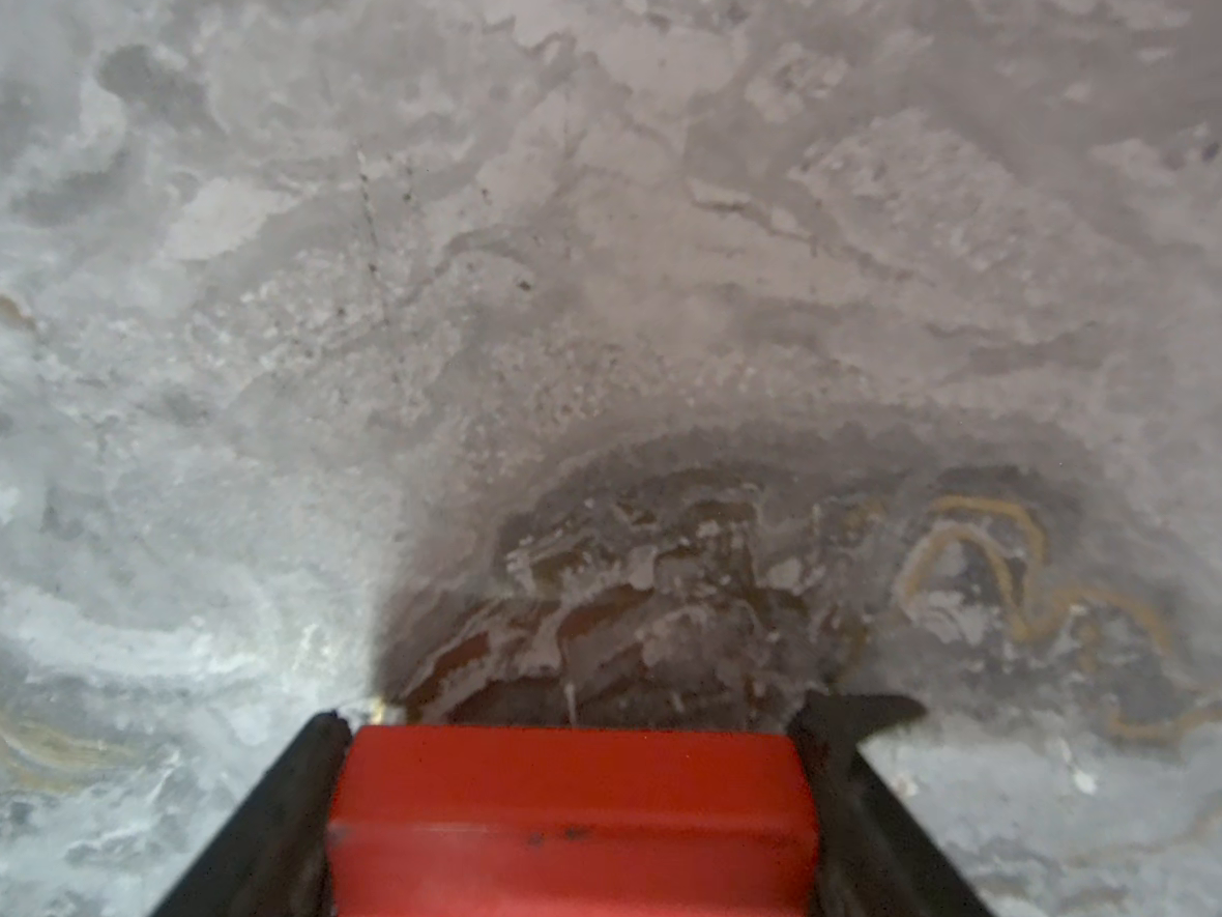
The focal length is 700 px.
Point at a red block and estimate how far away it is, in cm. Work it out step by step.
Location: (533, 857)
Edges: (330, 857), (814, 857)
Size in pixels = 814 - 330 = 484 px
Real size ~ 5.7 cm
Distance from the camera = focal length * real size / size in pixels = 700 * 5.7 / 484 = 8.2 cm
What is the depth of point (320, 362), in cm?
9.7
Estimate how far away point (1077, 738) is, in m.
0.100
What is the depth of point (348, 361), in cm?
9.6
